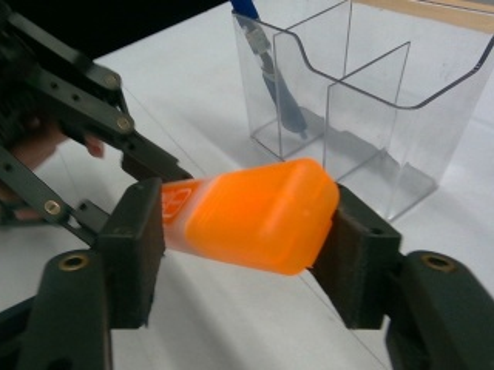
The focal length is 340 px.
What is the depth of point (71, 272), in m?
0.064
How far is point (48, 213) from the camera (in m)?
0.131
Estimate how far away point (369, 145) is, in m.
0.162
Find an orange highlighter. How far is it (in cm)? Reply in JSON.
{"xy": [247, 218], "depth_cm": 7.8}
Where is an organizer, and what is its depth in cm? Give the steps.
Pixel: (366, 70)
Opposite edges: (235, 21), (465, 126)
Size in pixels = √((465 - 235)² + (126 - 21)²) = 253 px
Real size ≈ 13.8 cm
Depth = focal length · real size / size in pixels = 340 · 13.8 / 253 = 18.5 cm
